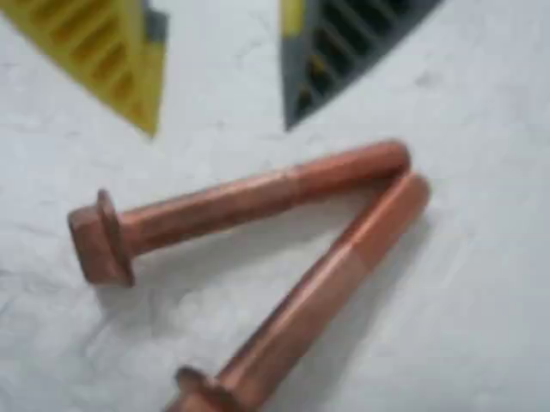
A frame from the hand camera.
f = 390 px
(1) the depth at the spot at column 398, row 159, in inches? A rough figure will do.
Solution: 6 inches.
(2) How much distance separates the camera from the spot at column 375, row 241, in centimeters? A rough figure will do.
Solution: 17 centimeters.
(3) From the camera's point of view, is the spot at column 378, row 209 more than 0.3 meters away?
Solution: Nope.
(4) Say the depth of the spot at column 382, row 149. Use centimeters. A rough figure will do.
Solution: 16 centimeters.
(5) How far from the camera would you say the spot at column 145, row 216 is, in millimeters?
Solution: 155 millimeters.
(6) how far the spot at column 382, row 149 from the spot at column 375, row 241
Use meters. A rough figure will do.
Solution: 0.04 meters.
